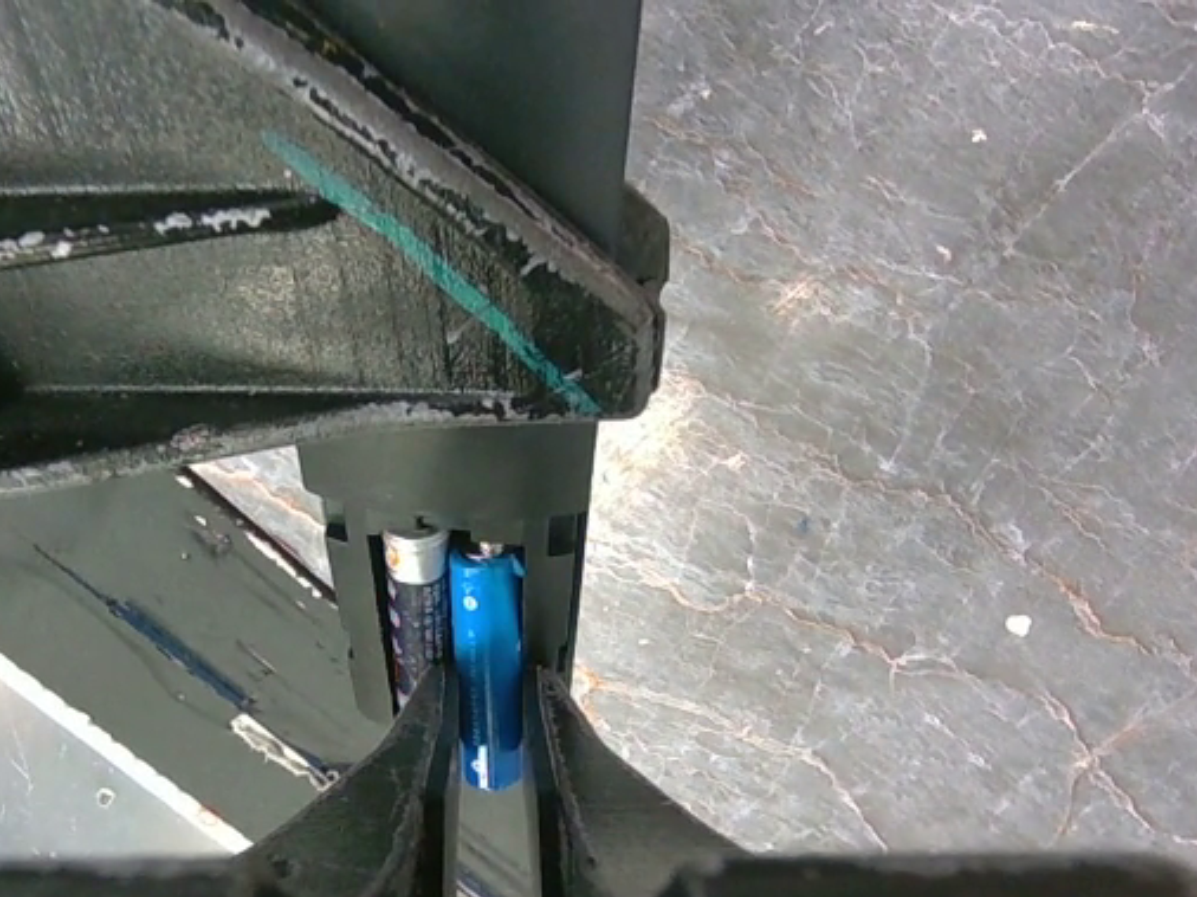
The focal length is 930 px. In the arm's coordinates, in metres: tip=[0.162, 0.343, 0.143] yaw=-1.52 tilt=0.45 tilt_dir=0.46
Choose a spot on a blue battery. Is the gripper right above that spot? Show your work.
Blue battery: at (486, 573)
Spot straight below the gripper: (490, 682)
Offset right in the picture ≈ 0.001 m
Offset up in the picture ≈ 0.026 m
Picture right, in the arm's axes = (cos(yaw), sin(yaw)) = (cos(-1.52), sin(-1.52)) = (0.051, -0.999)
Picture up, in the arm's axes = (-sin(yaw), cos(yaw)) = (0.999, 0.051)
Move = offset right · picture right + offset up · picture up = 0.001 · (0.051, -0.999) + 0.026 · (0.999, 0.051) = (0.026, 0.000) m
Target = tip + move = (0.162, 0.343) + (0.026, 0.000) = (0.188, 0.343) m
Length of the move = √(0.026² + 0.000²) = 0.026 m
Lined up (within 0.02 m)? 0.026 ≥ 0.02, so no
